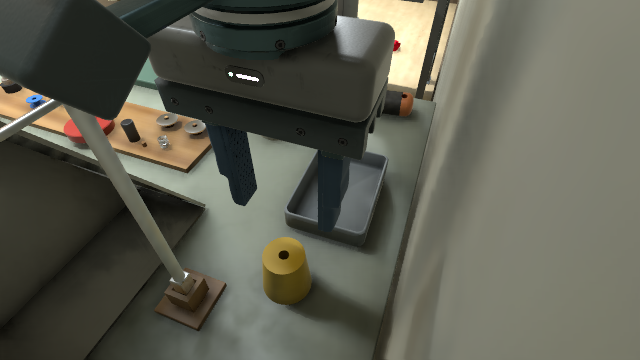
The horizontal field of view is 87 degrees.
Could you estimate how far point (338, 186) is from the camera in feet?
0.639

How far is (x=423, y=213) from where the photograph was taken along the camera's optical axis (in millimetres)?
238

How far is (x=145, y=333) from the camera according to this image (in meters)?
0.277

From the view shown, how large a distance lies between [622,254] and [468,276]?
0.149 feet

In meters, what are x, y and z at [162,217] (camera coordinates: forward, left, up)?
(0.357, 0.167, -0.040)

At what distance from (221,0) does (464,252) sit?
10.8 cm

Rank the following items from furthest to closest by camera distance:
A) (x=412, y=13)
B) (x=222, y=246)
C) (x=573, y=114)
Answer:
1. (x=412, y=13)
2. (x=222, y=246)
3. (x=573, y=114)

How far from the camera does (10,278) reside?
0.273m

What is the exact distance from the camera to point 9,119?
480 millimetres

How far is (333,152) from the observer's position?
159 mm

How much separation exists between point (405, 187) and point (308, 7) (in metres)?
0.297

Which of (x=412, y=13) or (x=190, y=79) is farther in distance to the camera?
(x=412, y=13)

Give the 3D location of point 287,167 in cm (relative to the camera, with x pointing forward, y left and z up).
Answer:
(41.6, 4.0, 1.5)

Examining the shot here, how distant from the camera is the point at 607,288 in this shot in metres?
0.026

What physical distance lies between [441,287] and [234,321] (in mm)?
236

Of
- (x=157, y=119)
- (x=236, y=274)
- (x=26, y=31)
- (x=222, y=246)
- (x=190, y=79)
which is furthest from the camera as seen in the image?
(x=157, y=119)

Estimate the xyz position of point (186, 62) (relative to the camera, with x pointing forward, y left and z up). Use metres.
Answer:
(0.153, 0.061, 0.053)

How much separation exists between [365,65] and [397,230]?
25.1 cm

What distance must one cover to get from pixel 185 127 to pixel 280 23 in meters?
0.356

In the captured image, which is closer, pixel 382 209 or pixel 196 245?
pixel 196 245

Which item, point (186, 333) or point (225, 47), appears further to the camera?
point (186, 333)

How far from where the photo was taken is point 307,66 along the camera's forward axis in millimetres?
132

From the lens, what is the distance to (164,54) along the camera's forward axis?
0.154 metres
